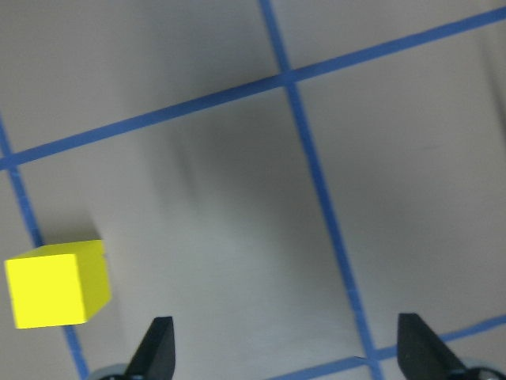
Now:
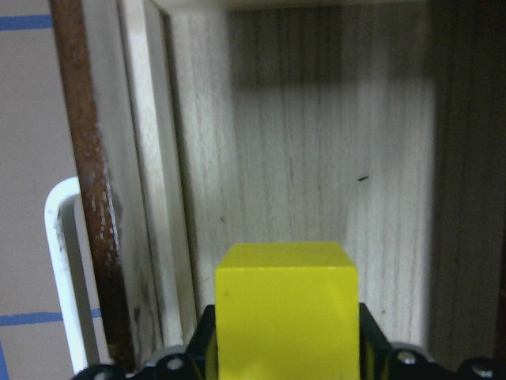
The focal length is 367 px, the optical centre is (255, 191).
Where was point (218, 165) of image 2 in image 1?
out of view
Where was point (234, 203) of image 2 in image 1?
out of view
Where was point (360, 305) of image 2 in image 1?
on the gripper
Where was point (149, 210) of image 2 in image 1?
out of view
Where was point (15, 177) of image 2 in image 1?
[381, 200]
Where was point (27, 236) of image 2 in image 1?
[396, 257]
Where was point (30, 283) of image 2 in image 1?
[403, 307]
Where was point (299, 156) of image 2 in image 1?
out of view
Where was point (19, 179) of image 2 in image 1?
[385, 201]
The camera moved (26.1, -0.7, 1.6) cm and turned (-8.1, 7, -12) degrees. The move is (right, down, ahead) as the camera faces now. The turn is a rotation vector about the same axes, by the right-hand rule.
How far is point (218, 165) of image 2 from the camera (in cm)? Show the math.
Same point in image 1: out of view, so can't triangulate
Depth by eye ≈ 18.1 cm
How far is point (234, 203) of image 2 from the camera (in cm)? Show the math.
Same point in image 1: out of view, so can't triangulate
Depth by eye ≈ 18.6 cm
